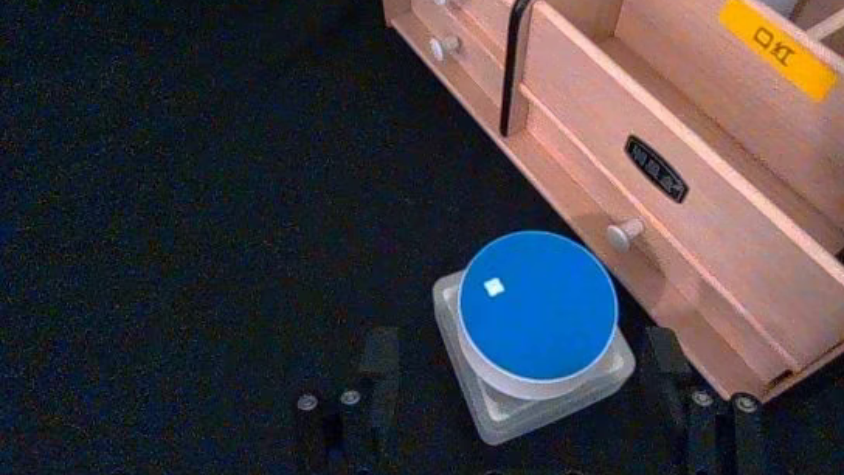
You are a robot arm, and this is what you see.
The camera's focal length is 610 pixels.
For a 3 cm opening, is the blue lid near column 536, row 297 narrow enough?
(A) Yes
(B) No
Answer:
B
